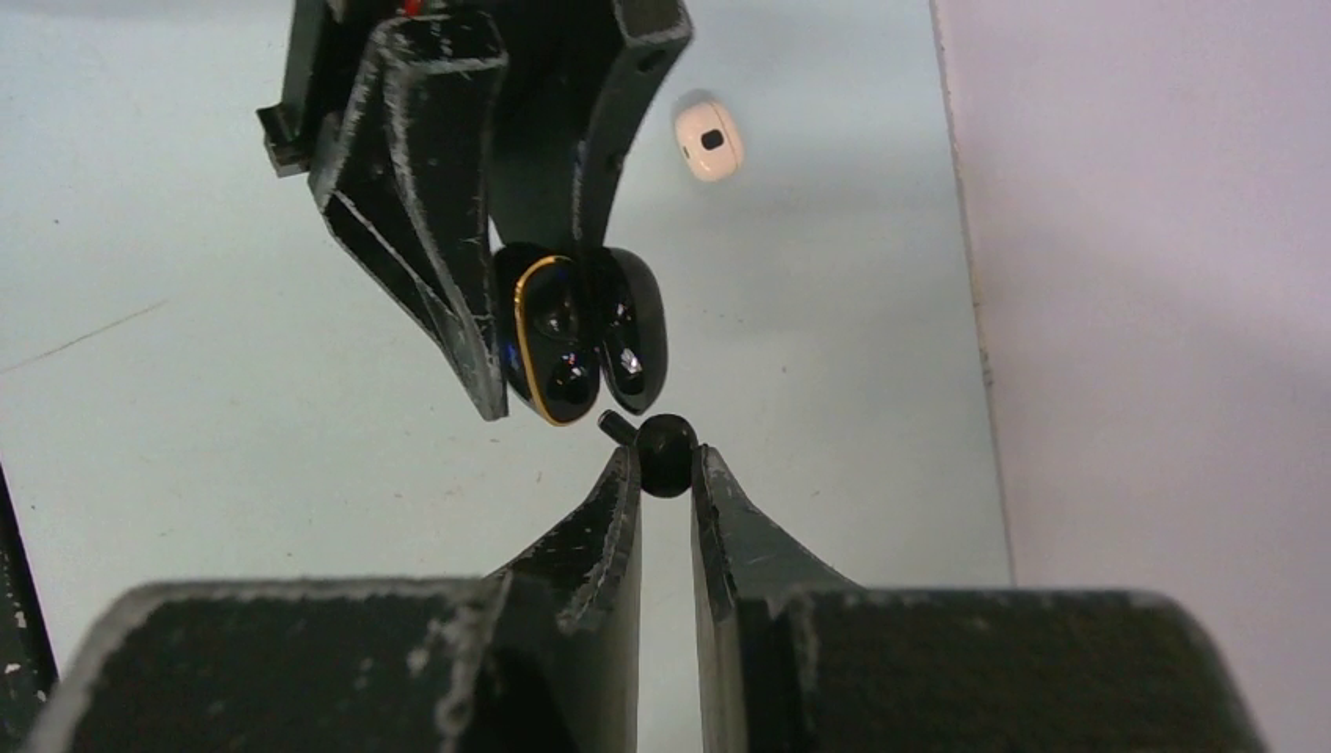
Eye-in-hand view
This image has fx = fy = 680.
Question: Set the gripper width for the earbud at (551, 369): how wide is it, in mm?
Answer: 25 millimetres.

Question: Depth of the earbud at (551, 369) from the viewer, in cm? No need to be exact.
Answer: 19 centimetres.

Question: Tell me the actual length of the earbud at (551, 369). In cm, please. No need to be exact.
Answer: 5 centimetres.

